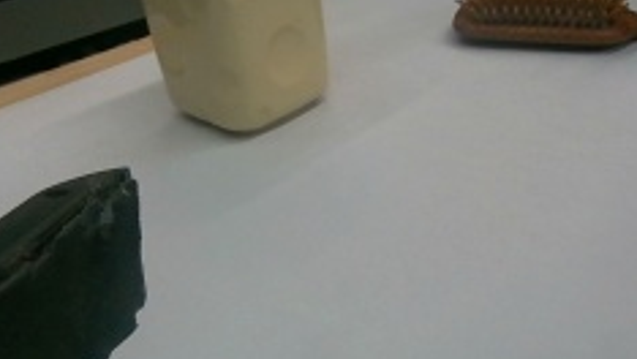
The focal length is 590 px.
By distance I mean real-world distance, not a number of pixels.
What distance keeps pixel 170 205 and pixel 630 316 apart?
0.692 feet

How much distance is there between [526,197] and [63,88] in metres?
0.34

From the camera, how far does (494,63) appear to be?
405 mm

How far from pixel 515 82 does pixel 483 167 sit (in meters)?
0.11

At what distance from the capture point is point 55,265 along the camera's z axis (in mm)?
74

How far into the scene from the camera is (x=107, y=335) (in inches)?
3.34

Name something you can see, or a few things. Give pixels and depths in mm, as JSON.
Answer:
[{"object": "brush", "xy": [559, 9], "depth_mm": 397}, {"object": "cup", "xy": [232, 14], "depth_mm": 307}]

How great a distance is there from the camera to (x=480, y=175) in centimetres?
29.1

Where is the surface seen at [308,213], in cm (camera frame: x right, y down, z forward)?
(-0.4, 1.6, 28.1)

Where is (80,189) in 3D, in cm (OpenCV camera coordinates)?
(-3.2, 0.1, 8.5)

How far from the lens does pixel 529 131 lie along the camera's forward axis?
1.054 ft

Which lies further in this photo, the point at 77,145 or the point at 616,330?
the point at 77,145

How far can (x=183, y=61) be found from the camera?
0.34 m

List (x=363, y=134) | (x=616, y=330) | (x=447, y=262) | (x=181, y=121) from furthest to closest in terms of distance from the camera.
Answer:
(x=181, y=121) > (x=363, y=134) > (x=447, y=262) > (x=616, y=330)

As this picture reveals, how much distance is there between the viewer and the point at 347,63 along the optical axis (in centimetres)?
43.2

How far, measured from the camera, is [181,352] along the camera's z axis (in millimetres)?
218

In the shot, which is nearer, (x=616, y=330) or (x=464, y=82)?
(x=616, y=330)
